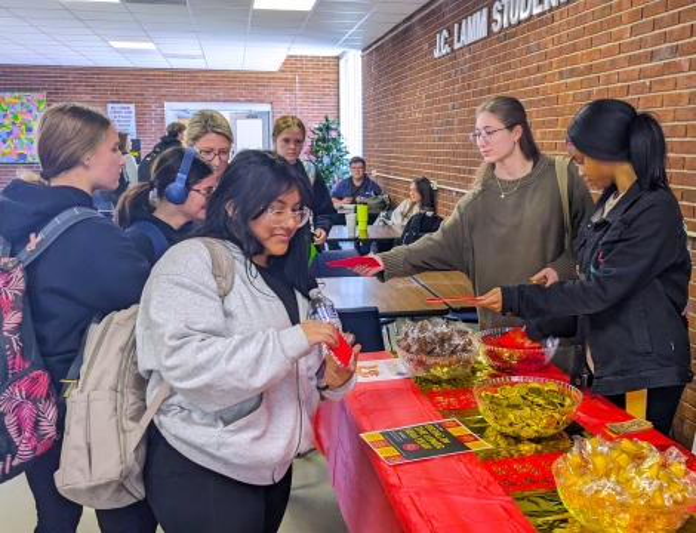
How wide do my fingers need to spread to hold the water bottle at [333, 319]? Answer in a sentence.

That'd be about 6 centimeters.

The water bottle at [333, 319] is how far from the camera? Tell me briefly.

198 centimeters.

